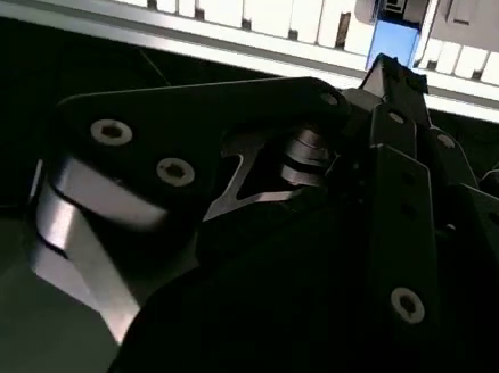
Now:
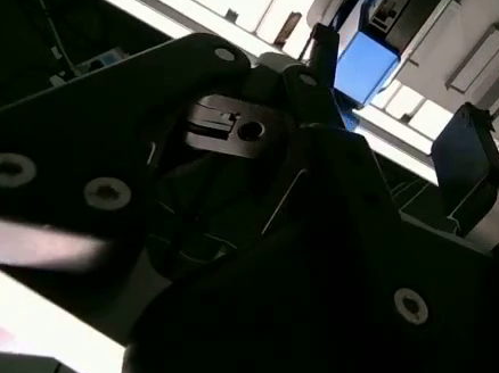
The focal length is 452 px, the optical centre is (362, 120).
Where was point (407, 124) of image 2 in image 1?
[480, 81]
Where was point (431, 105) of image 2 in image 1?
[496, 55]
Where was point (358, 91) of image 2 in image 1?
hidden
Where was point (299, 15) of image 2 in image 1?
[348, 14]
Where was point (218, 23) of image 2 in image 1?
[284, 45]
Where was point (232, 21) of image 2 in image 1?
[295, 38]
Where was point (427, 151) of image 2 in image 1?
out of view
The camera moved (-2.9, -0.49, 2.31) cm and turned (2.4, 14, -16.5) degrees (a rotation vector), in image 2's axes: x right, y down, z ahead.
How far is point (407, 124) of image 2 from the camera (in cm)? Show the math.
Match in image 1: (480, 81)
Lens distortion: small
Corrected for the turn = (480, 81) rotated by (-2.4, -14, 16.5) degrees = (372, 119)
Disparity in x = 372 - 407 = -35 px
Pixels from centre = 372 - 362 = 10 px
Depth = (focal length * move right - pixels from centre * move ahead) / disparity = (452 * (-2.9) - 10 * 2.31) / (-35) = (-1310.8 - 23.1) / (-35) = -1333.9 / (-35) = 38.1 cm
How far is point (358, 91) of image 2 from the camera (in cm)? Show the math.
Match in image 1: hidden, so can't triangulate
Depth by eye ≈ 18.9 cm
